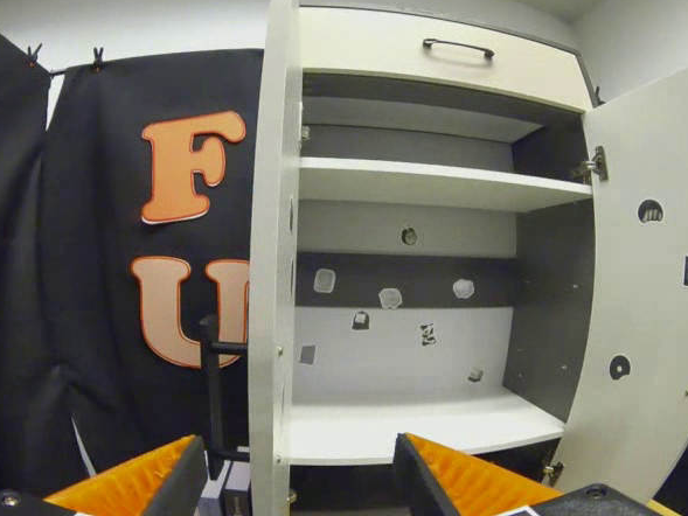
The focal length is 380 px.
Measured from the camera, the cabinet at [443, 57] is 33.4 cm away.
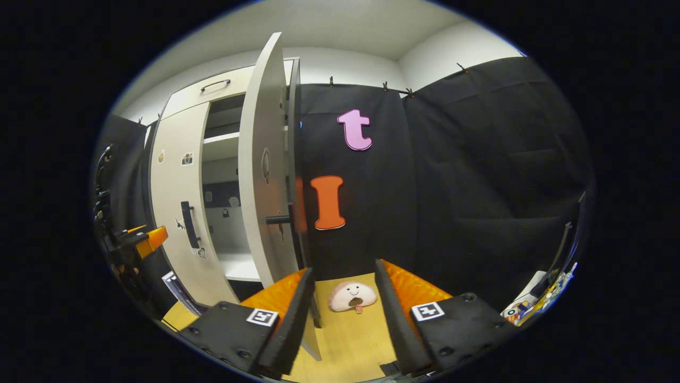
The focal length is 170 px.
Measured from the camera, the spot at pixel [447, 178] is 35.6 cm away.
